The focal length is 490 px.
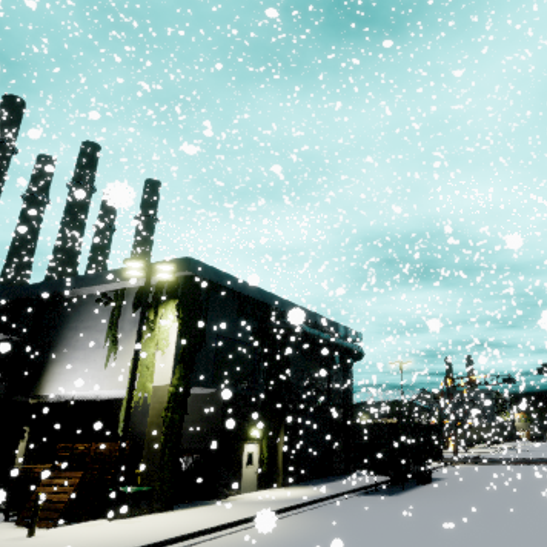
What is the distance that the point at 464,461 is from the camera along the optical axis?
48.3 meters

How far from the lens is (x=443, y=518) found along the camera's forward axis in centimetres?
1909

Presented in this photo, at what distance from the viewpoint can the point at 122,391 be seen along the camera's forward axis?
26.6 metres

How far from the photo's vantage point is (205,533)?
701 inches

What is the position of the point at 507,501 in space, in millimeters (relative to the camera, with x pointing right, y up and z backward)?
(11076, -10672, -22641)

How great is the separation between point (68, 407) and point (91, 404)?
4.28ft

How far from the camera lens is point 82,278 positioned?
27753 millimetres

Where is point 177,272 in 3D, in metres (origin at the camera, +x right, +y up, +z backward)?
(-4.25, 0.13, -24.43)

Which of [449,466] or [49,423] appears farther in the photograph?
[449,466]

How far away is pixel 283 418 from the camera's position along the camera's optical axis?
3112 centimetres

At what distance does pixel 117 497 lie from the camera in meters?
20.8

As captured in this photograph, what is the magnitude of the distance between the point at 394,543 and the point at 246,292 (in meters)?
15.4

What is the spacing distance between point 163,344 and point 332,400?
18244mm

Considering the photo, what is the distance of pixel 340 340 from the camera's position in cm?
3686

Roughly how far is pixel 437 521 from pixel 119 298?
59.5 feet

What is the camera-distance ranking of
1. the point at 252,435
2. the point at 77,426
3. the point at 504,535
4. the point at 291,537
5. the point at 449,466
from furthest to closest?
the point at 449,466 > the point at 77,426 > the point at 252,435 > the point at 291,537 > the point at 504,535

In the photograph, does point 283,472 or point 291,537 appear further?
point 283,472

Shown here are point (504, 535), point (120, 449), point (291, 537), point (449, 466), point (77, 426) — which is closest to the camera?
point (504, 535)

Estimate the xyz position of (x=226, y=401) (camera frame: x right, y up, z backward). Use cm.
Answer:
(-208, -643, -2670)

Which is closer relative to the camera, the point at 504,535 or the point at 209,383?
the point at 504,535

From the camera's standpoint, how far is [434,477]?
3669 cm

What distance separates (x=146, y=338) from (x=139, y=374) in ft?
5.33

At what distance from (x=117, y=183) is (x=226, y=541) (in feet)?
55.7
